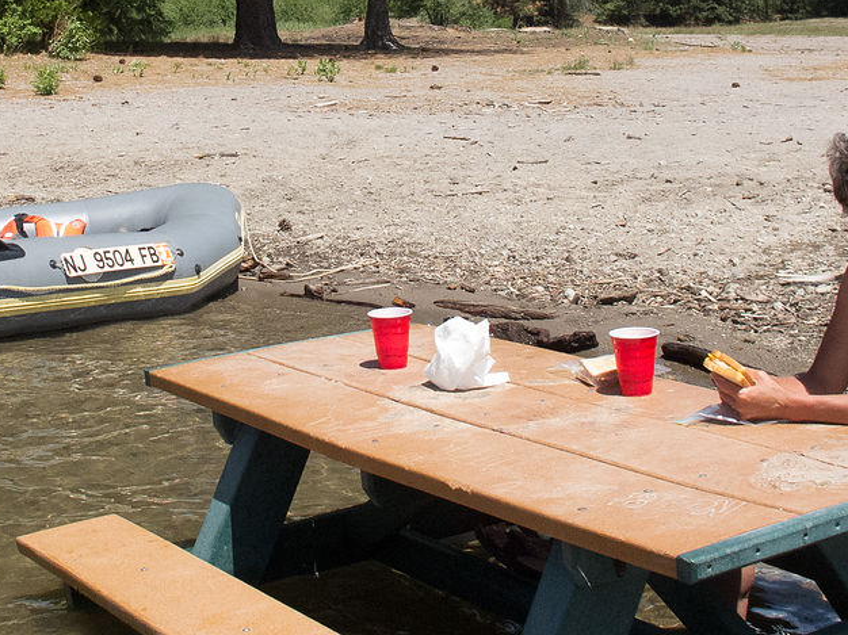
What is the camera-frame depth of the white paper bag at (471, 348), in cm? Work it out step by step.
Edges: (424, 374), (507, 374)
Physical size across the view ≈ 21.3 cm
Size in pixels = 507 - 424 = 83 px
Focal length ≈ 1450 px
Depth = focal length * physical size / size in pixels = 1450 * 21.3 / 83 = 372.1 cm
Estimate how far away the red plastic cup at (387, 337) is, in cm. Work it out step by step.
Edges: (389, 306), (389, 369)
Physical size across the view ≈ 17.4 cm
Size in pixels = 369 - 306 = 63 px
Depth = focal length * physical size / size in pixels = 1450 * 17.4 / 63 = 400.5 cm
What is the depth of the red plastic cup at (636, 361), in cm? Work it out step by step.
Edges: (633, 326), (633, 396)
Physical size across the view ≈ 16.9 cm
Size in pixels = 396 - 326 = 70 px
Depth = focal length * physical size / size in pixels = 1450 * 16.9 / 70 = 350.1 cm
